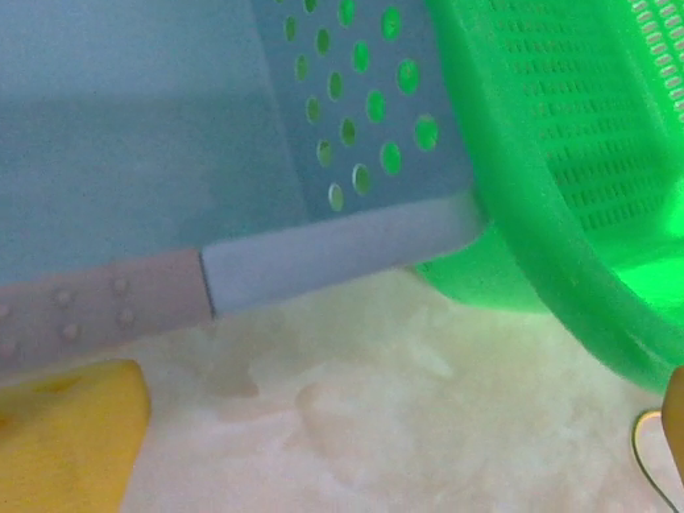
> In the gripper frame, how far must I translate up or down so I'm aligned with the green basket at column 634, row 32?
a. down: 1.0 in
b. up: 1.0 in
b
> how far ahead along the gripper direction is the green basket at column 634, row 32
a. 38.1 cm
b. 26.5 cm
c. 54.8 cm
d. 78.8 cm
b
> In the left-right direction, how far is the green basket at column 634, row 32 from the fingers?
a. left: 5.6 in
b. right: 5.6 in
b
